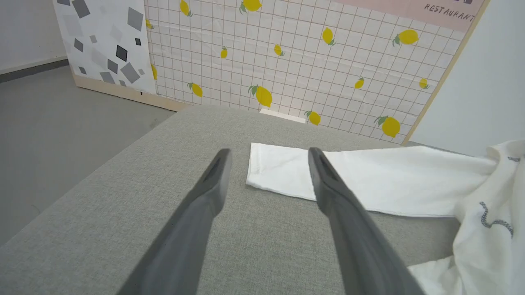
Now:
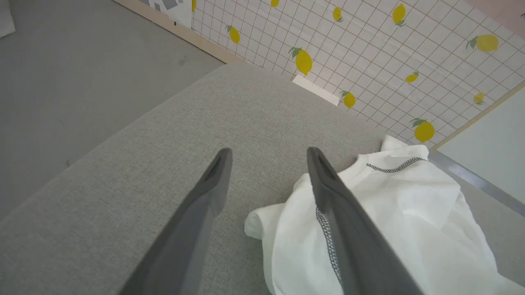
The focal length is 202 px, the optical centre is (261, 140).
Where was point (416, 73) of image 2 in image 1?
[362, 78]
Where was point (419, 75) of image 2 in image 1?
[365, 79]
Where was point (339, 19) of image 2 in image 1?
[281, 53]
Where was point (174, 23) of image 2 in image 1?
[141, 93]
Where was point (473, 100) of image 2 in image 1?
[420, 87]
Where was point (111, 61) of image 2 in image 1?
[83, 139]
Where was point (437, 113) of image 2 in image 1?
[394, 107]
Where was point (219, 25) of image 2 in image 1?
[181, 85]
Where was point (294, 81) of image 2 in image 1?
[261, 112]
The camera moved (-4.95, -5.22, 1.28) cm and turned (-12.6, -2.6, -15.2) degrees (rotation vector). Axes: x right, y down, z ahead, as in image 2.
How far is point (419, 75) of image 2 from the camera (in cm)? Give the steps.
In image 1: (365, 79)
Lens distortion: too large to triangulate
Estimated depth ≈ 72.2 cm
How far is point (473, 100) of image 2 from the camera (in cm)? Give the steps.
In image 1: (420, 87)
Lens distortion: too large to triangulate
Estimated depth ≈ 69.3 cm
